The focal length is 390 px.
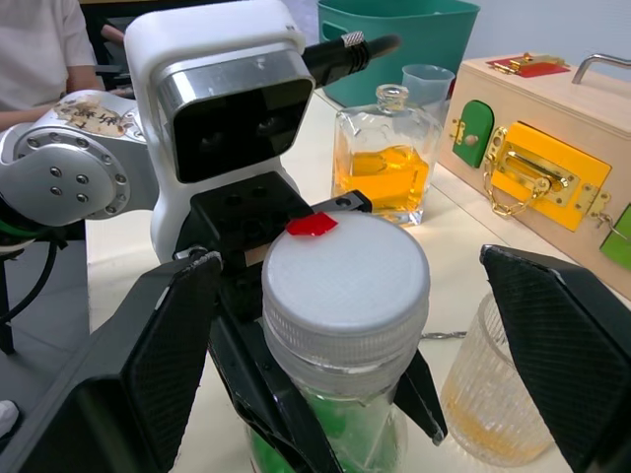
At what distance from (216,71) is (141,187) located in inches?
5.13

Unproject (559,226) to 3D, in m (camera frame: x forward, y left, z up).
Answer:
(0.384, -0.245, 0.008)

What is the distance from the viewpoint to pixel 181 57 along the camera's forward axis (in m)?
0.09

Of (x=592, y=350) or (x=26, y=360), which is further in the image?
(x=26, y=360)

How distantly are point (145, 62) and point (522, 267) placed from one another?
10.0 centimetres

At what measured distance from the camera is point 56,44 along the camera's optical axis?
0.91 metres

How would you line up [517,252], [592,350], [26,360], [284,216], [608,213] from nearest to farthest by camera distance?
1. [592,350]
2. [517,252]
3. [284,216]
4. [608,213]
5. [26,360]

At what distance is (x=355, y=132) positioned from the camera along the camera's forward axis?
0.35 meters

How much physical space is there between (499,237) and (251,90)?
14.85 inches

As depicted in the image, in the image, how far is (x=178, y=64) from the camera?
0.306 ft

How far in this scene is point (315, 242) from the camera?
0.10 meters

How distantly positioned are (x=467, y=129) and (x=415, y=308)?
1.397ft

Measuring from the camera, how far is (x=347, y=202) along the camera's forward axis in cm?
17.6

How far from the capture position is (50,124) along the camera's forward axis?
17.8 centimetres

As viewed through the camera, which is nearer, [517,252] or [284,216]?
[517,252]

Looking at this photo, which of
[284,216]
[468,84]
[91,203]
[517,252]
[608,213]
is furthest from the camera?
[468,84]

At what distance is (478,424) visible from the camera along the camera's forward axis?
0.764ft

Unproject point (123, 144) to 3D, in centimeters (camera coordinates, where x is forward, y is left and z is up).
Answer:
(18.5, 9.3, 4.3)

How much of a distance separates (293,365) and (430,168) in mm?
322

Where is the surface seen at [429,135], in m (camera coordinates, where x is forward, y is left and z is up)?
(0.359, -0.106, 0.092)

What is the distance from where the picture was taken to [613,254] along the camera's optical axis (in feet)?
1.12

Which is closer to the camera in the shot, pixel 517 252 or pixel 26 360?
pixel 517 252

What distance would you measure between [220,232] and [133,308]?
0.06 m
